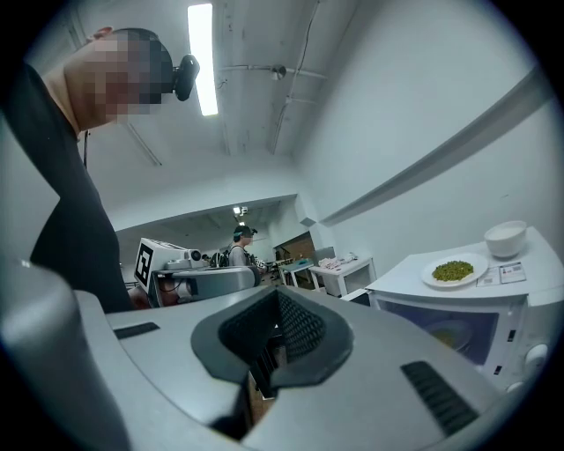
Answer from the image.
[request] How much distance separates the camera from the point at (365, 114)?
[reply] 100.6 centimeters
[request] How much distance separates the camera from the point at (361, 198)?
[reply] 146.5 centimeters
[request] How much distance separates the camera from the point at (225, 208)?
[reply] 241.0 centimeters
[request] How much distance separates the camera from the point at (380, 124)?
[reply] 90.8 centimeters
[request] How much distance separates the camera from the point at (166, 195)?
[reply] 209.3 centimeters
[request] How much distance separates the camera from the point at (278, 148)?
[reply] 262.4 centimeters
